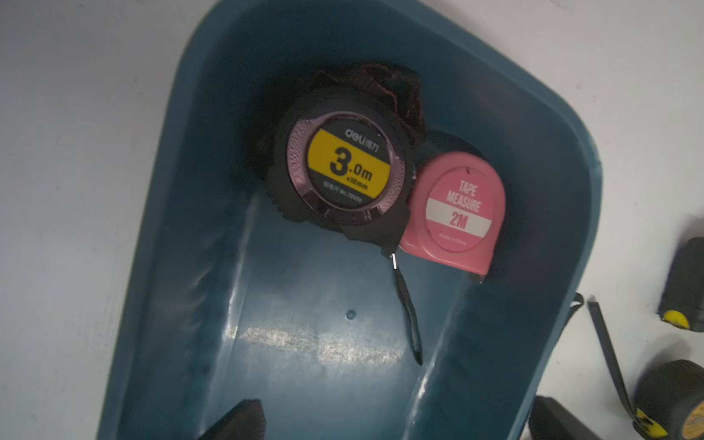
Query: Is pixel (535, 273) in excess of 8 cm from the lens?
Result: yes
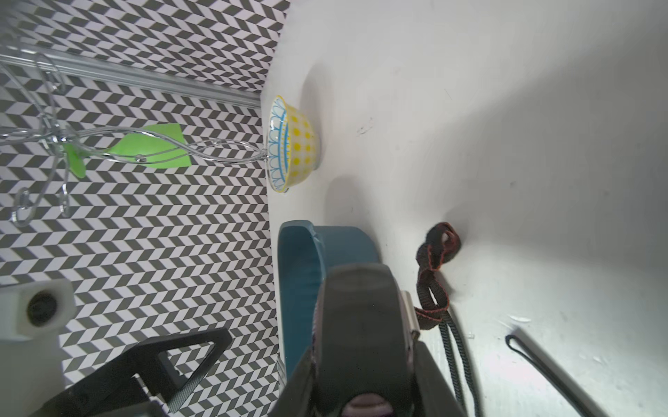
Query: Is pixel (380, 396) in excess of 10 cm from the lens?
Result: no
